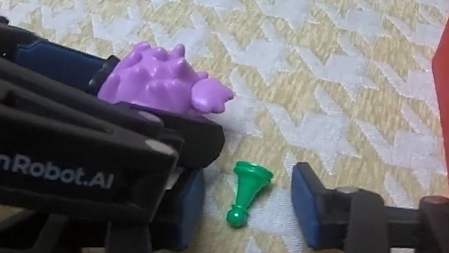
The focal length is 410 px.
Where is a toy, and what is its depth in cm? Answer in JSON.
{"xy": [160, 78], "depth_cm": 15.4}
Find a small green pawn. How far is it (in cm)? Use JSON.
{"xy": [250, 189], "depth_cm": 16.1}
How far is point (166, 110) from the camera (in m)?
0.150
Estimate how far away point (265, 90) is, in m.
0.207
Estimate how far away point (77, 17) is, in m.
0.253
